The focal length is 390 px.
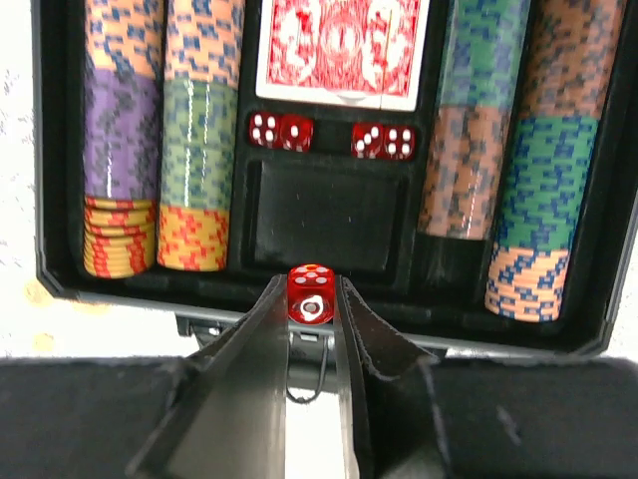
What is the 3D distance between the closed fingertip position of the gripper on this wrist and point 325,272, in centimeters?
1.0

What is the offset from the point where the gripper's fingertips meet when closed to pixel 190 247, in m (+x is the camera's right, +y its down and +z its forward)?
(-0.068, -0.014, 0.067)

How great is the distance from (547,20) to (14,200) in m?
0.34

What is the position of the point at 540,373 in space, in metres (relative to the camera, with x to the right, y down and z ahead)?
(0.019, 0.011, 0.033)

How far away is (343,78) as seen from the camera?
214mm

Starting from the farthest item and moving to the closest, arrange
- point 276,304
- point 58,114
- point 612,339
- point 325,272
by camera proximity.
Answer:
point 612,339 → point 58,114 → point 325,272 → point 276,304

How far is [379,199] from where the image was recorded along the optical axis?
242mm

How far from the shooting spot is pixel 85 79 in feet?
0.69

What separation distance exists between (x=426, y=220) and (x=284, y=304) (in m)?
0.13

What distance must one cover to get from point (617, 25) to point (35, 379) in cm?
25.7

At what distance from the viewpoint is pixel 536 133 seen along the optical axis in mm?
201

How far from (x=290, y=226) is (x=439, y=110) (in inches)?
4.32

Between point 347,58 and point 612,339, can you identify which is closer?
point 347,58

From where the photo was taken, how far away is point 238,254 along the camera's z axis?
238 millimetres

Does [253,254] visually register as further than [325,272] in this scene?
Yes

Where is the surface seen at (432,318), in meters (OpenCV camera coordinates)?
(0.064, 0.044, 0.219)

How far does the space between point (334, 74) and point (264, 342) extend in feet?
0.57

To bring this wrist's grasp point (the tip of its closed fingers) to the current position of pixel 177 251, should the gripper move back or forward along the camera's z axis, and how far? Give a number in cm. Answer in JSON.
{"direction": "forward", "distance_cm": 6.7}

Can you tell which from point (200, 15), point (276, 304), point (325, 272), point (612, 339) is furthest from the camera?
point (612, 339)

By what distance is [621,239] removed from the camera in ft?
0.65

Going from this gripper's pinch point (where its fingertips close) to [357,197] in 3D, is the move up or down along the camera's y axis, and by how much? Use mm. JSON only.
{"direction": "up", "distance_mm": 45}

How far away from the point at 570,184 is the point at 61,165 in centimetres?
27.7

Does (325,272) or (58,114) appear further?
(58,114)

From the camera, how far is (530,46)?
205 mm

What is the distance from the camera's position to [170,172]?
0.21m

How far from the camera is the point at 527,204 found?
0.673 feet

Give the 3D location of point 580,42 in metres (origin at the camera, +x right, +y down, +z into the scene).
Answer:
(0.128, -0.096, 0.188)
